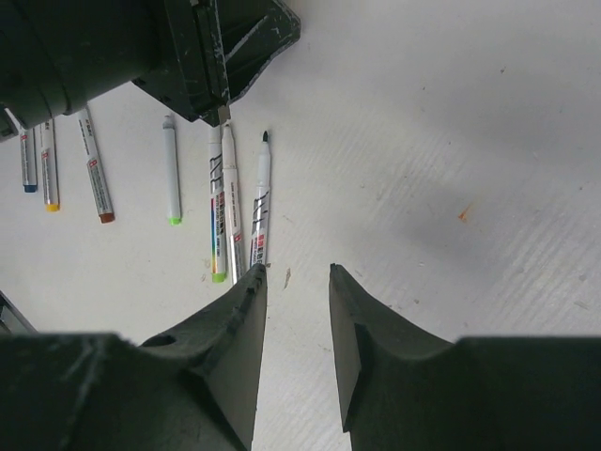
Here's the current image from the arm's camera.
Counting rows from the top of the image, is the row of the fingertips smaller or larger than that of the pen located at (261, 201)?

larger

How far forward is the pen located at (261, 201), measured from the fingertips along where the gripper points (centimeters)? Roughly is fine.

9

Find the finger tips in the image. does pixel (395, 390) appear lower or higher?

lower

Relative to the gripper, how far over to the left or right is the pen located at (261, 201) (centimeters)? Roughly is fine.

left 3

